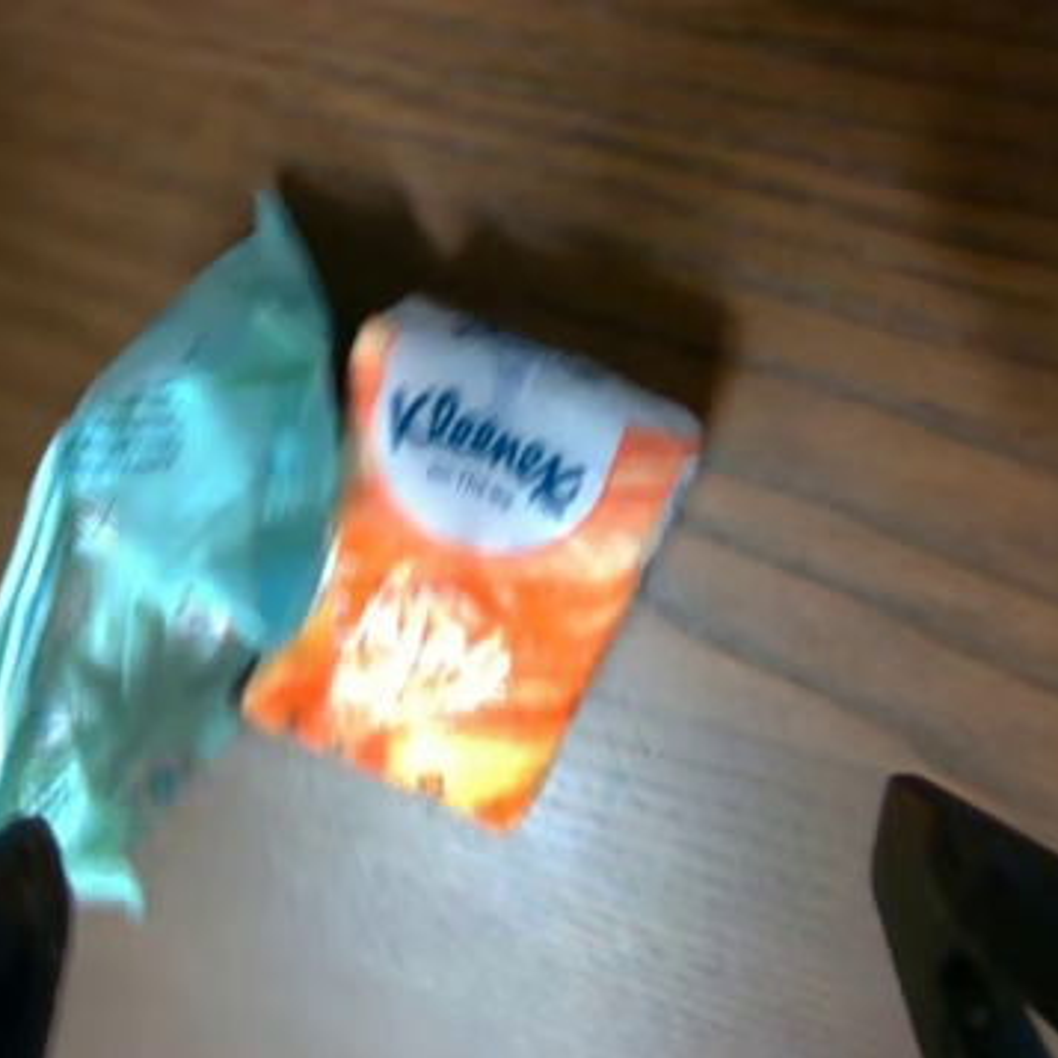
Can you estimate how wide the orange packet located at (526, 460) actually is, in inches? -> 1.7 inches.
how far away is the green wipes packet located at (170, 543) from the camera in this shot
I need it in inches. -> 5.3 inches.
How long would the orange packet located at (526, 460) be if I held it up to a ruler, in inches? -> 2.8 inches.
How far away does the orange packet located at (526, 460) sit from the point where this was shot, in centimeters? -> 13.6 centimeters.
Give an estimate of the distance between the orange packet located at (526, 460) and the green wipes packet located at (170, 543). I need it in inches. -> 2.0 inches.
